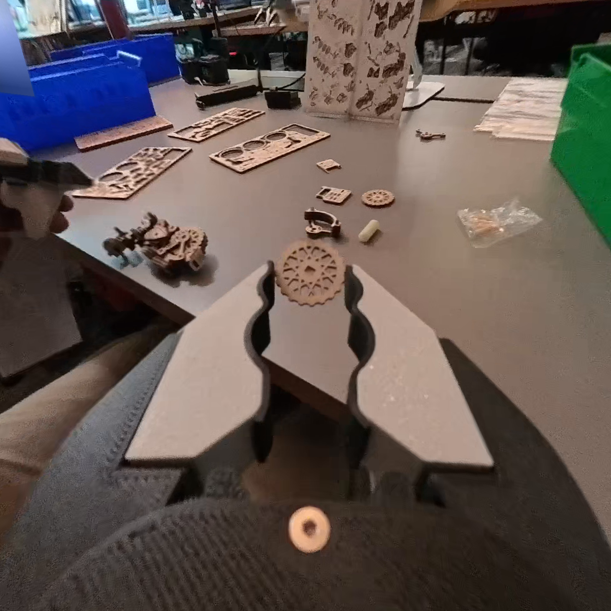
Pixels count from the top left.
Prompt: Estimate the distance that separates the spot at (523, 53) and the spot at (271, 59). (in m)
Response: About 1.842m.

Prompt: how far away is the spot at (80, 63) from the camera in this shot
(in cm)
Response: About 72.2cm.

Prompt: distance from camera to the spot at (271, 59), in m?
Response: About 2.702m.

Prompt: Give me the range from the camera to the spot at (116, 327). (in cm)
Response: About 131.7cm.

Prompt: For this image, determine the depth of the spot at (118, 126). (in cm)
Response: About 65.8cm.

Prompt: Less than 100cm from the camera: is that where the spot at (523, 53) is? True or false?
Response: False.

